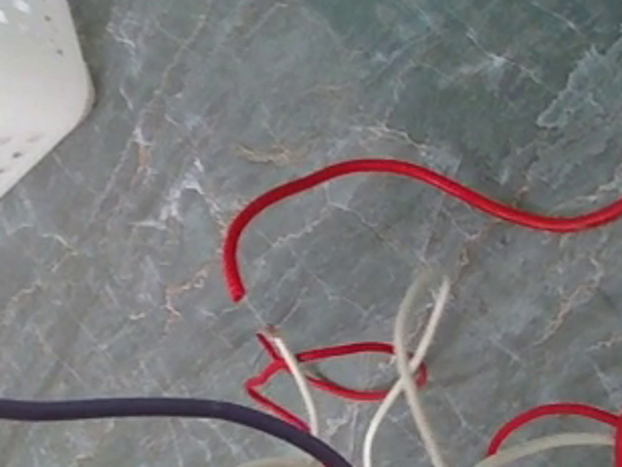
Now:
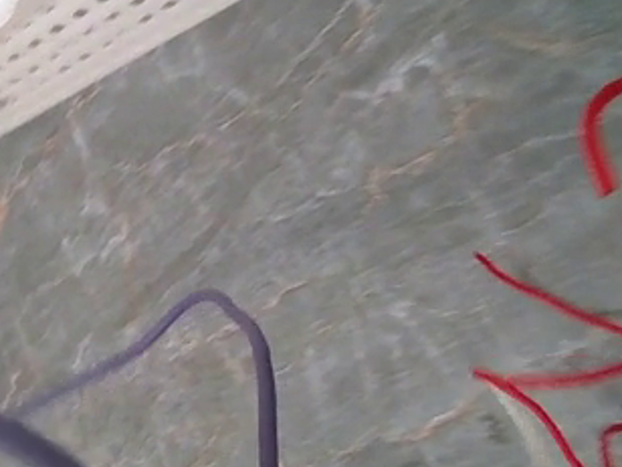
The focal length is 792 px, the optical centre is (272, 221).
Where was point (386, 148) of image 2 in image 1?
[174, 268]
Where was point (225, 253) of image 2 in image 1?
[69, 386]
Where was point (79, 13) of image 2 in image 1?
out of view
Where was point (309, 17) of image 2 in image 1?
[104, 160]
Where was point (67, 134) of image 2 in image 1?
out of view
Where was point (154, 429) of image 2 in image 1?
out of view
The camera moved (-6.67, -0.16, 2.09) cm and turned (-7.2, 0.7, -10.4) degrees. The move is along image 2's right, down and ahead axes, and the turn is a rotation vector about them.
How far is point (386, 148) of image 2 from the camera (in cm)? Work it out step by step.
Match in image 1: (174, 268)
Lens distortion: small
Without the rotation = (174, 268) rotated by (7.2, -0.7, 10.4) degrees = (166, 149)
Shift in x = 166 - 386 = -220 px
Pixels from centre = 166 - 272 = -106 px
Depth = (focal length · move right - pixels from centre · move ahead) / shift = (792 · (-6.67) - (-106) · 2.09) / (-220) = (-5282.64 - (-221.54)) / (-220) = -5061.1 / (-220) = 23.0 cm
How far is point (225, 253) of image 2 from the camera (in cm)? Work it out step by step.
Match in image 1: (69, 386)
Lens distortion: small
Without the rotation = (69, 386) rotated by (7.2, -0.7, 10.4) degrees = (45, 246)
Shift in x = 45 - 225 = -180 px
Pixels from centre = 45 - 272 = -227 px
Depth = (focal length · move right - pixels from centre · move ahead) / shift = (792 · (-6.67) - (-227) · 2.09) / (-180) = (-5282.64 - (-474.43)) / (-180) = -4808.21 / (-180) = 26.7 cm
